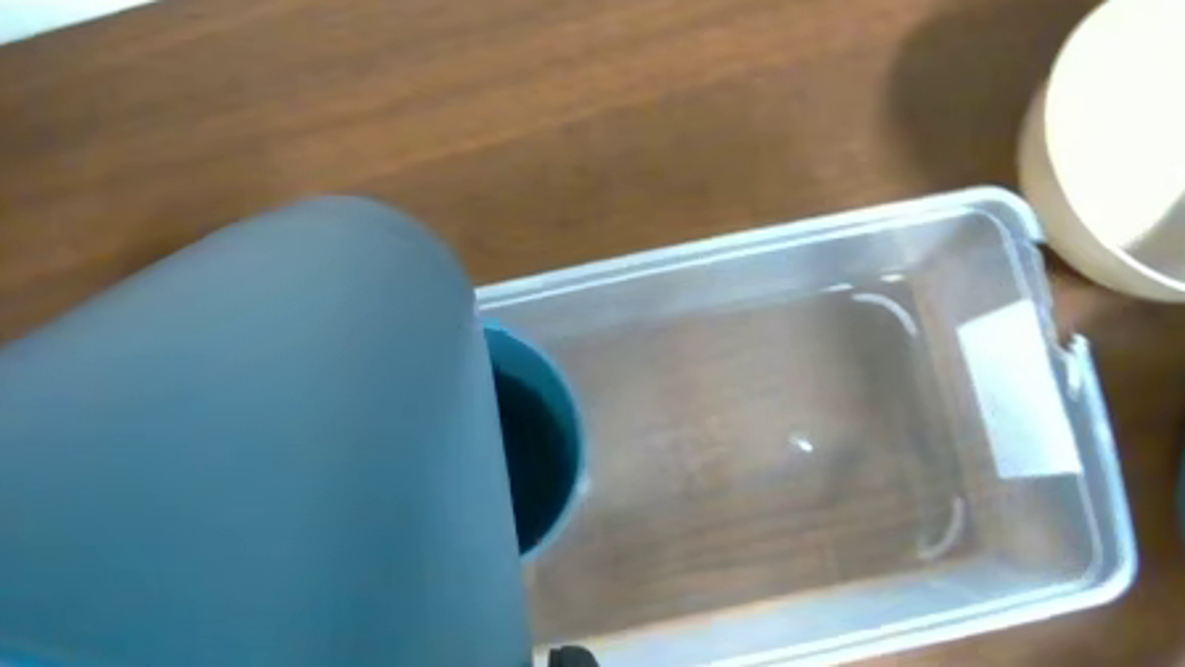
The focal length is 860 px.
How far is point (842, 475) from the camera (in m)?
0.46
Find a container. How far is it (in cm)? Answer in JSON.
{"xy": [850, 496], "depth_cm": 46.2}
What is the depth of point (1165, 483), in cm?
45.9
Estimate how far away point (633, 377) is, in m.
0.47
